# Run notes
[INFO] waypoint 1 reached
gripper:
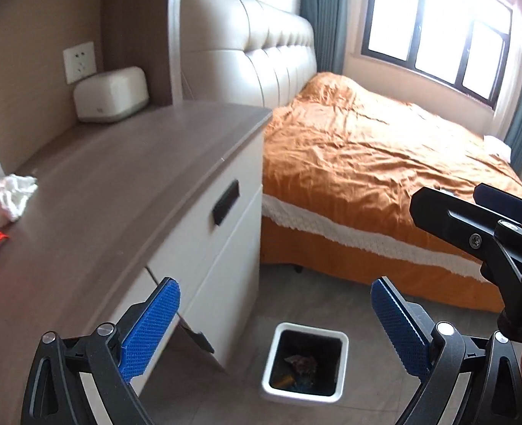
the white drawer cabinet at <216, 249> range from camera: 359 mm
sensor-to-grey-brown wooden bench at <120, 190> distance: 214 mm
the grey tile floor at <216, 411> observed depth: 603 mm
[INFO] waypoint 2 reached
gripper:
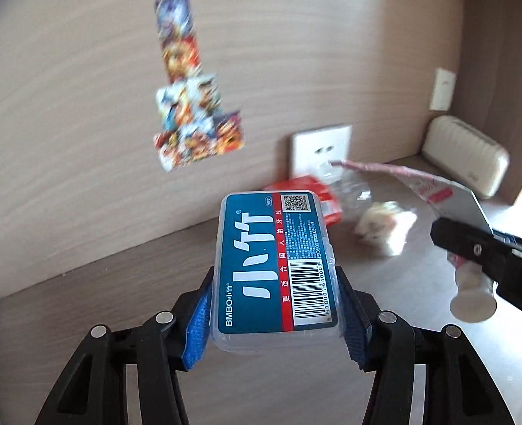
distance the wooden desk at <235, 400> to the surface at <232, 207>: 143 mm
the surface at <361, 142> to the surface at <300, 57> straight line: 162 mm
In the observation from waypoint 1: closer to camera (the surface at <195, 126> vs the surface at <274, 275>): the surface at <195, 126>
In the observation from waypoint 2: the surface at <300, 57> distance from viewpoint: 196 mm
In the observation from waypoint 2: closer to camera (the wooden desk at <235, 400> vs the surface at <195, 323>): the surface at <195, 323>
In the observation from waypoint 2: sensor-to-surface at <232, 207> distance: 123 mm
